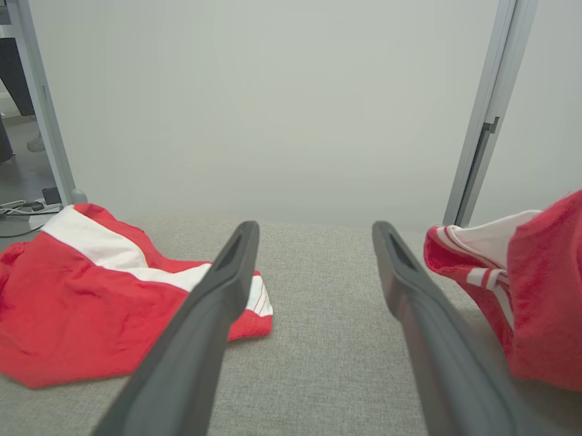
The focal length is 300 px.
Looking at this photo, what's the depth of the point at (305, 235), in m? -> Around 0.41 m.
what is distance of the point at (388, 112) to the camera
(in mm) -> That's 597 mm.
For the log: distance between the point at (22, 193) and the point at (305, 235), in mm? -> approx 1508 mm
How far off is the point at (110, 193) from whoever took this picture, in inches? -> Looks like 33 in.
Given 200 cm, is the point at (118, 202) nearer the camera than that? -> yep
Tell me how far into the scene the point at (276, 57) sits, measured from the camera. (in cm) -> I'd estimate 60 cm.
